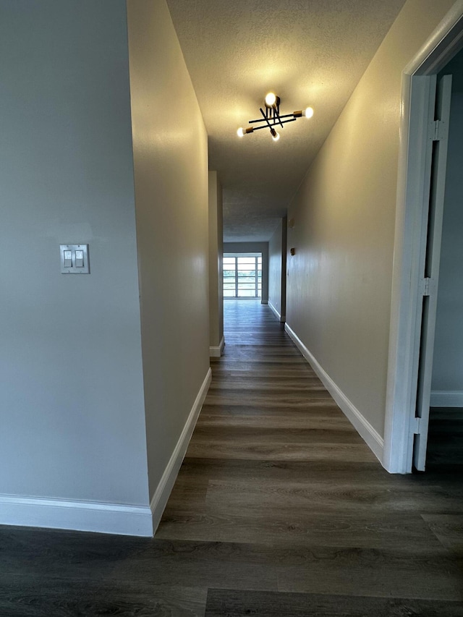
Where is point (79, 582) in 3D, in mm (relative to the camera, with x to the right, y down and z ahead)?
(-587, 1061, 1073)

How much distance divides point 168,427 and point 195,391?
2.54 ft

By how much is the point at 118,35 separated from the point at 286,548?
2.15 meters

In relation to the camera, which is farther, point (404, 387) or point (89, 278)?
point (404, 387)

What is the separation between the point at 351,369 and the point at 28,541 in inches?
87.4

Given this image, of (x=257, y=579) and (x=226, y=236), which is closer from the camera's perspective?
(x=257, y=579)

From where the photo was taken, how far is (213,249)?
12.8 ft

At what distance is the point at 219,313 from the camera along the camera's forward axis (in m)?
4.20

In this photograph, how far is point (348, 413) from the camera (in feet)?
7.58

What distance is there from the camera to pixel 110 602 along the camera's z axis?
1.00m

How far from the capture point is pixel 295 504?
1441 mm

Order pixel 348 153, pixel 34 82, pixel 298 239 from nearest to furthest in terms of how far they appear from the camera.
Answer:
pixel 34 82, pixel 348 153, pixel 298 239

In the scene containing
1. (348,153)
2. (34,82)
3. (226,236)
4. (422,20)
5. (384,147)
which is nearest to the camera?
(34,82)

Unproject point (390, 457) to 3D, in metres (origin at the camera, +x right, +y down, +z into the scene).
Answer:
(0.95, 0.89, 1.66)

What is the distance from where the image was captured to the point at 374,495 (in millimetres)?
1502

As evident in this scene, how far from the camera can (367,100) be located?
1966 mm

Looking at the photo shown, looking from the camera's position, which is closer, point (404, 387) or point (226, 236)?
point (404, 387)

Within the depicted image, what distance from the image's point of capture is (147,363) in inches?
47.6

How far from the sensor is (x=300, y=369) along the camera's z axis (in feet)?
11.7

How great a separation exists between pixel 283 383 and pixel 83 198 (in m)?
2.65

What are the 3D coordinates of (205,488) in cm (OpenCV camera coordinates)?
(-15, 101, 155)

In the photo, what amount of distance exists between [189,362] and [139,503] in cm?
94

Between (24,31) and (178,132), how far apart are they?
0.80m
